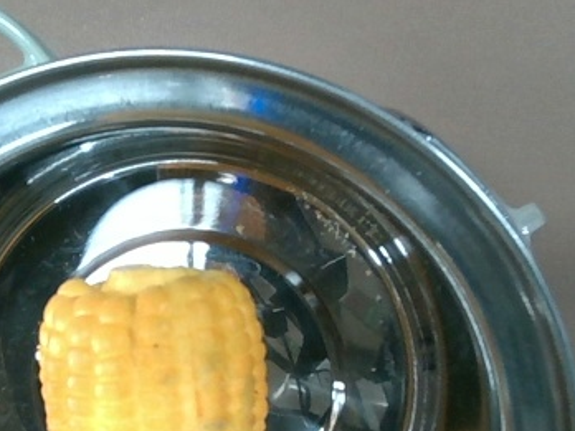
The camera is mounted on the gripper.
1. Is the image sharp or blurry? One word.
Blurry
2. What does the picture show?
A piece of yellow corn on the cob sits in a shiny, round metal dish on a plain brownish-grey surface.
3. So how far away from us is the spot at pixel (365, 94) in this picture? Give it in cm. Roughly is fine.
About 31 centimeters
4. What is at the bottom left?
A piece of corn on the cob
